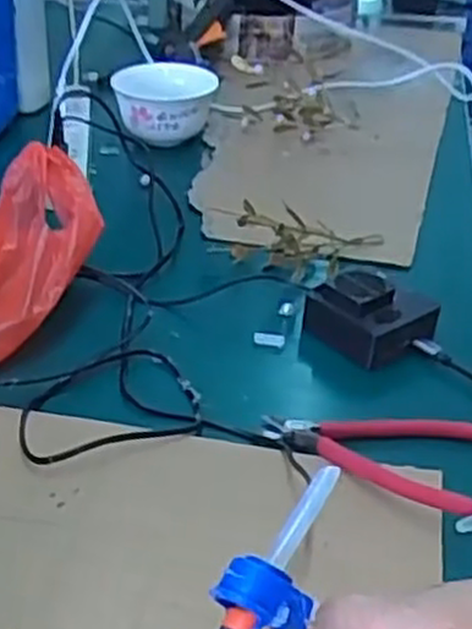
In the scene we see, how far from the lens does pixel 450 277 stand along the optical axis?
105.5cm

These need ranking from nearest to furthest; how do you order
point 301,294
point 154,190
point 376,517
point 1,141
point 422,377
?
1. point 376,517
2. point 422,377
3. point 301,294
4. point 154,190
5. point 1,141

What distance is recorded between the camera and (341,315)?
0.65 metres

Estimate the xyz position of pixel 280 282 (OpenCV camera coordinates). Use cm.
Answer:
(3.5, -2.5, 71.0)

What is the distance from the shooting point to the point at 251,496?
51.9 cm

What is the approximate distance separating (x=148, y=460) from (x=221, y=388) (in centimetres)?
10.1

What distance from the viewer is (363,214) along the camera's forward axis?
103.0 centimetres

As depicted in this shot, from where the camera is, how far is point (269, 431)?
57.4cm

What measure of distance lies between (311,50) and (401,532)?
0.93 metres

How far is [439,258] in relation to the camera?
105.2 centimetres

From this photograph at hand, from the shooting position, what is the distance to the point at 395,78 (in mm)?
1177

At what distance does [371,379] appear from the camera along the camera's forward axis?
0.64 metres

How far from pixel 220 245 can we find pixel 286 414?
0.25m

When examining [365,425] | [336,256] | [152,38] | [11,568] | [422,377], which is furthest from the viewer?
[152,38]

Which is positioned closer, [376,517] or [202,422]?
[376,517]

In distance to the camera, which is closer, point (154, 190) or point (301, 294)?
point (301, 294)

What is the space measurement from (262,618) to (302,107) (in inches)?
32.30

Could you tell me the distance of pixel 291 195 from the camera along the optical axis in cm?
100.3

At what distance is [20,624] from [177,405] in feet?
0.70

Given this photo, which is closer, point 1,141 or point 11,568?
point 11,568

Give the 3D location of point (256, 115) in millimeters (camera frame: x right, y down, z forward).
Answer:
(21, -226, 1047)

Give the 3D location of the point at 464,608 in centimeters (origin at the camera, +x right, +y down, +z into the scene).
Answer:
(7.7, 9.8, 28.2)

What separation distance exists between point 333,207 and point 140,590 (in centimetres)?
65.4
